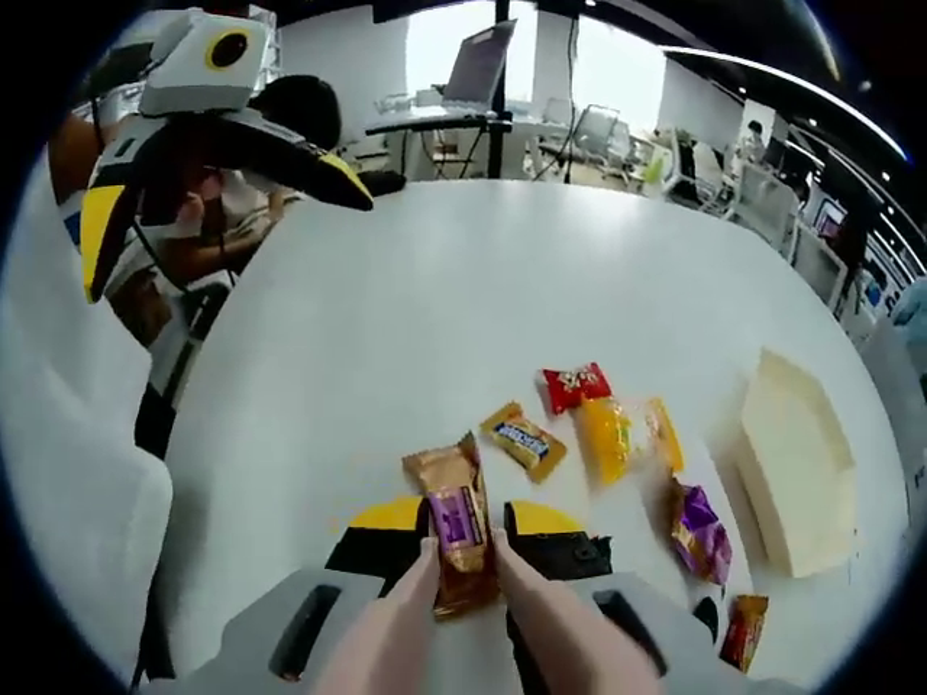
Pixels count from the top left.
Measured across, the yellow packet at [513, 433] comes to 2.0 centimetres.
